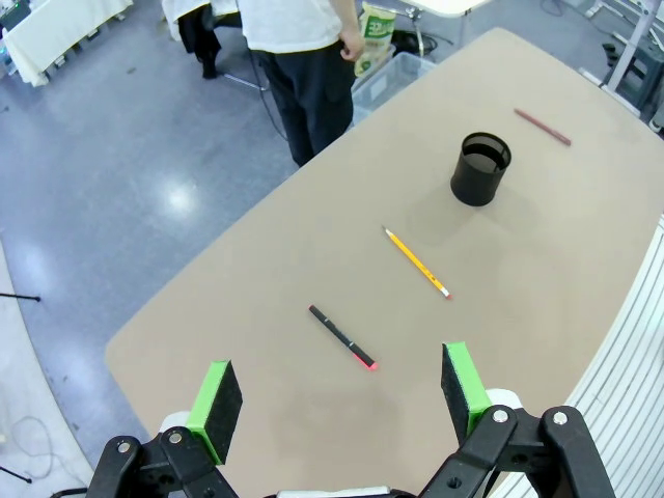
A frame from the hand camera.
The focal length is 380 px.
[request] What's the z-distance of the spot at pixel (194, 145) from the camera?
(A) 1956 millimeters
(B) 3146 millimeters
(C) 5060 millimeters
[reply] A
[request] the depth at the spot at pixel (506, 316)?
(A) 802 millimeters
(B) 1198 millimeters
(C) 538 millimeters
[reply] C
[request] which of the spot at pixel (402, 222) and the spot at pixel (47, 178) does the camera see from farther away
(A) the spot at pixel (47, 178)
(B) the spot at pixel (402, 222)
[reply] A
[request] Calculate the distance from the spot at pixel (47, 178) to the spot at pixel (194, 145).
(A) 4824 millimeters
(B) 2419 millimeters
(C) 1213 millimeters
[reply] C
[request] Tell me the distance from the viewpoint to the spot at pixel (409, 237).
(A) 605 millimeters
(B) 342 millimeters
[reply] A
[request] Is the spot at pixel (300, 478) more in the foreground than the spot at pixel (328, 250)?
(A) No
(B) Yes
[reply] B
